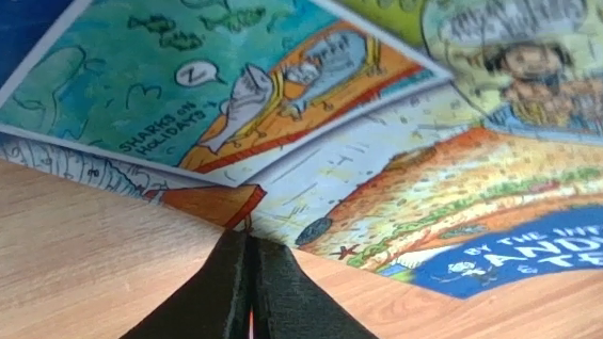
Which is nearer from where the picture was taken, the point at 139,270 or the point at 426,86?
the point at 426,86

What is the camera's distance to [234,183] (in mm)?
125

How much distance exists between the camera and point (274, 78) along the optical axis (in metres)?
0.10

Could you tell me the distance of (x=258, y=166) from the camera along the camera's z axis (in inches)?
4.80

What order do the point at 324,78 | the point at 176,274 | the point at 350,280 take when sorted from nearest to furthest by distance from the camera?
the point at 324,78 → the point at 176,274 → the point at 350,280

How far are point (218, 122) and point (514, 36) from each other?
47 mm

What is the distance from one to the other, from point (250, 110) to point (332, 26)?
0.02m

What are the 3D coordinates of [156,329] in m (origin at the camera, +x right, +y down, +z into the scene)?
(-0.018, 0.020, 0.085)

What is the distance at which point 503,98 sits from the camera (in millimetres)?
115

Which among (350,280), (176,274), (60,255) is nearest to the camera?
(60,255)

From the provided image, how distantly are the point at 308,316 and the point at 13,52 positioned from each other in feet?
0.17

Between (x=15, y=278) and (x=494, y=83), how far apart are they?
0.09 m

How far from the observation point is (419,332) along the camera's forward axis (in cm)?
23.8

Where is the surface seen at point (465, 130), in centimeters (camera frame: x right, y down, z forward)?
(2.8, -0.7, 12.1)

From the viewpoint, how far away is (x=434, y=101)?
114 millimetres

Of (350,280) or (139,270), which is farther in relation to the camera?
(350,280)

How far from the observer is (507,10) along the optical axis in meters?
0.10

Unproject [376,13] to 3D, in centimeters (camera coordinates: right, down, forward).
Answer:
(1.0, -2.2, 9.7)

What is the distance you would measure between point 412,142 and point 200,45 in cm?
4.5

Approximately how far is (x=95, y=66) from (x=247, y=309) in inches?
1.64

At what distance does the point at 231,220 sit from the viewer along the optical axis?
0.14 m

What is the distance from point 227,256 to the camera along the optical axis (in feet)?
0.38

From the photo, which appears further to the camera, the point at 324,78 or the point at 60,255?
the point at 60,255
